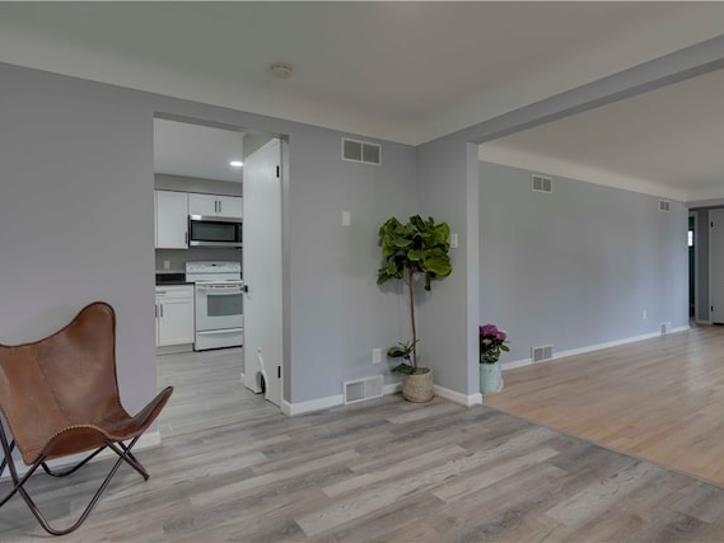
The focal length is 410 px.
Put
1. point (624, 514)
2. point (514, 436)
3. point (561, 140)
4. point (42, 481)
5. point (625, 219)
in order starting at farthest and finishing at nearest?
point (625, 219), point (561, 140), point (514, 436), point (42, 481), point (624, 514)

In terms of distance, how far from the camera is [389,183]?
12.3ft

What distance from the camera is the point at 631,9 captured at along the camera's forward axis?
80.5 inches

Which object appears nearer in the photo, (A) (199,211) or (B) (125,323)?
(B) (125,323)

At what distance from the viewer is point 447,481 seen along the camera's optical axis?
2.24 m

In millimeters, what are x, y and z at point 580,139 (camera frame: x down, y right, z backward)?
(-1360, 2253, -4153)

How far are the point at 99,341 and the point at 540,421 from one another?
3040 millimetres

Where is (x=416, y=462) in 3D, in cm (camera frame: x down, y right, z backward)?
(115, 33, -246)

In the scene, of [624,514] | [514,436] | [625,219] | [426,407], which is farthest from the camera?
[625,219]

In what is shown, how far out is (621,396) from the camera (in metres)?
3.60

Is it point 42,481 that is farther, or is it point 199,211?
point 199,211

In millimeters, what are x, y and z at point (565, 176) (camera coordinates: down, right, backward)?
(-1197, 2559, -5077)

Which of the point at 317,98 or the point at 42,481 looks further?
the point at 317,98

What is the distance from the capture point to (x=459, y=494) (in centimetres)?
212

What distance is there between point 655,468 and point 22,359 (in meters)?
3.59

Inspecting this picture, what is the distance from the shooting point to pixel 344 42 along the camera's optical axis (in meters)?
2.41

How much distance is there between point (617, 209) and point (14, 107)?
256 inches

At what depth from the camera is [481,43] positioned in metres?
2.41

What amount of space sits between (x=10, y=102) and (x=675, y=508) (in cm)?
409

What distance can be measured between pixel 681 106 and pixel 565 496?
3.21 meters

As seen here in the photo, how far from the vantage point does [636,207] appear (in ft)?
19.8

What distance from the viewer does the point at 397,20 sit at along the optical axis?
218 centimetres

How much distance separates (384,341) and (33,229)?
8.57 feet
